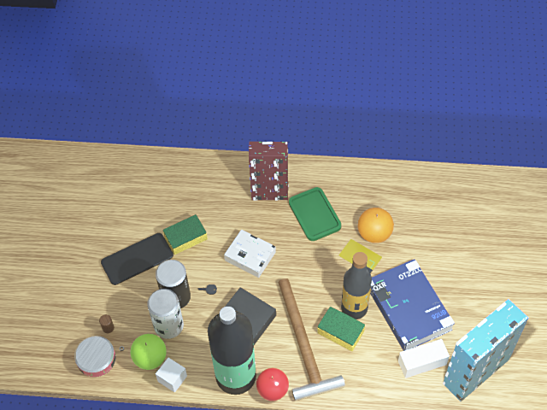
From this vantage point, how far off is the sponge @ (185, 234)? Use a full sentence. The image puts the sponge @ (185, 234) at a depth of 2.31 m.
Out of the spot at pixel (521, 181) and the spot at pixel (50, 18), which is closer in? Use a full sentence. Between the spot at pixel (521, 181) and the spot at pixel (50, 18), the one more in the foreground is the spot at pixel (521, 181).
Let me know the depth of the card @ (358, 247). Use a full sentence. The card @ (358, 247) sits 2.32 m from the camera.
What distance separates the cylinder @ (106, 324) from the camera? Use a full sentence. The cylinder @ (106, 324) sits 2.18 m from the camera.
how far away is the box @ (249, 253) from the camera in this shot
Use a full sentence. The range from the camera to the box @ (249, 253) is 2.29 m.
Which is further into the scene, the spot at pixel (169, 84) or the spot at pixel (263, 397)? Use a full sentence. Seen from the camera, of the spot at pixel (169, 84) and the spot at pixel (263, 397) the further one is the spot at pixel (169, 84).
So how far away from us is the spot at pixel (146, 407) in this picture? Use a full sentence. From where the picture was taken, the spot at pixel (146, 407) is about 3.03 m away.
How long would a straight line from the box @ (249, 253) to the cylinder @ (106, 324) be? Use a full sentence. The 3D distance between the box @ (249, 253) and the cylinder @ (106, 324) comes to 0.36 m.
